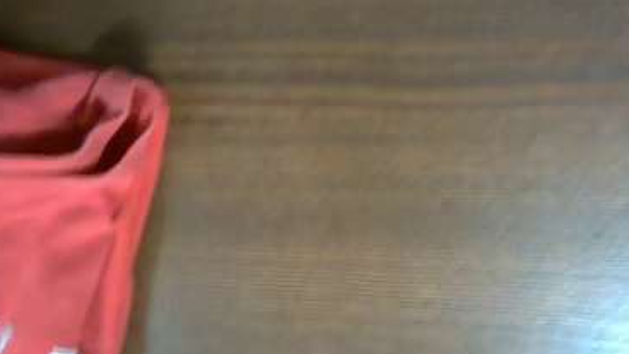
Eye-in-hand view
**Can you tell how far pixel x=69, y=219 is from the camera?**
24.5 cm

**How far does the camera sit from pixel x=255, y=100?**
25.6 cm

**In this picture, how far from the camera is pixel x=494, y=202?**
24.4 cm

